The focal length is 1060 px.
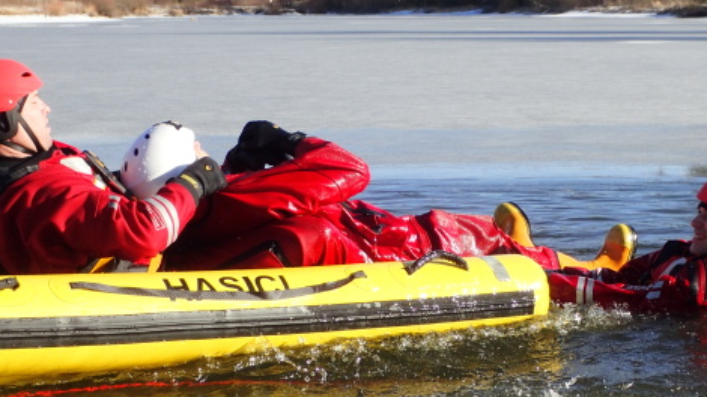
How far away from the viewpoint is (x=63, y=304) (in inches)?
134

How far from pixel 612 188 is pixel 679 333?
106 inches

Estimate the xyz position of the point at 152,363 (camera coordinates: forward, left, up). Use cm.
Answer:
(359, 67, -55)

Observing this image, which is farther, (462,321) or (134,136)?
(134,136)

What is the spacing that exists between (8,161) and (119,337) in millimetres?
675

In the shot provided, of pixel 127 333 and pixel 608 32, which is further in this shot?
pixel 608 32

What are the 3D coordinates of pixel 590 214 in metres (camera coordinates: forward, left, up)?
(6.00, -1.35, -0.09)

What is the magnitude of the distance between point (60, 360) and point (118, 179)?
701 mm

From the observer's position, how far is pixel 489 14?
6032 cm

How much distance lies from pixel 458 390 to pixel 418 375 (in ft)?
0.64

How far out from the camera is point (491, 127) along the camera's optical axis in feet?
29.4

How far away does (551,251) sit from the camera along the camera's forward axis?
4715mm

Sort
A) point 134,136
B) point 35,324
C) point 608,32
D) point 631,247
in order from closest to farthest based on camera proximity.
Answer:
point 35,324 < point 631,247 < point 134,136 < point 608,32

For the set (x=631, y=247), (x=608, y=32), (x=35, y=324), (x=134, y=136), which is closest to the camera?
(x=35, y=324)

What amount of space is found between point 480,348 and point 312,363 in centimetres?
62

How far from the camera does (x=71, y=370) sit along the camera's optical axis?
349cm

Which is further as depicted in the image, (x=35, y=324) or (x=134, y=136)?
(x=134, y=136)

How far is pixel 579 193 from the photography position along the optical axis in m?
6.51

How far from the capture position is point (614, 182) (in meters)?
6.77

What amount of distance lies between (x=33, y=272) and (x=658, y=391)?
210cm

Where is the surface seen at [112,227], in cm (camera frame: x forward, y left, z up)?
(331, 74, -9)

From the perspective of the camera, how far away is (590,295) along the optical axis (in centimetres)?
422

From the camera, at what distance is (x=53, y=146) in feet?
12.3
